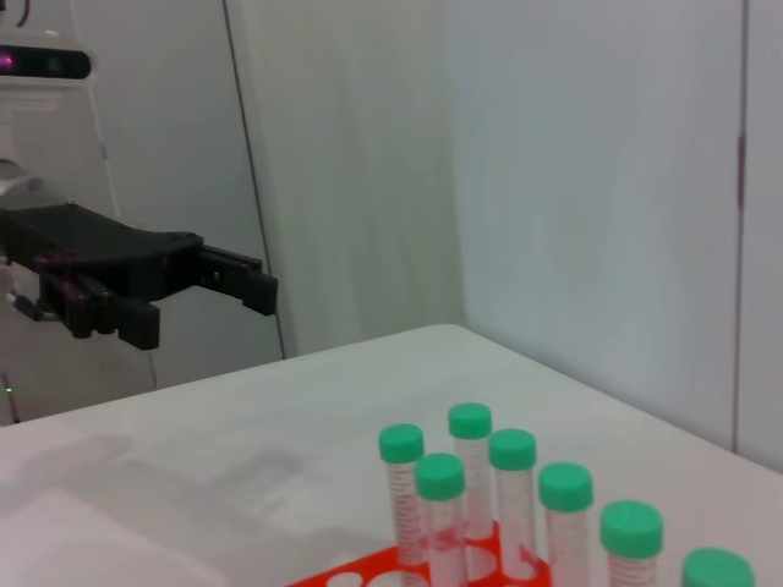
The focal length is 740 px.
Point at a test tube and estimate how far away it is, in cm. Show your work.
Position in the image: (631, 525)
Endpoints: (602, 543), (662, 543)
Span in pixels = 662 − 602 = 60 px
Real span ≈ 2.0 cm
Depth = focal length × real span ÷ span in pixels = 740 × 2.0 ÷ 60 = 24.7 cm
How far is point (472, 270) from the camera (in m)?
0.87
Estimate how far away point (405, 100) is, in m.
1.04
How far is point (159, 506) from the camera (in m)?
0.55
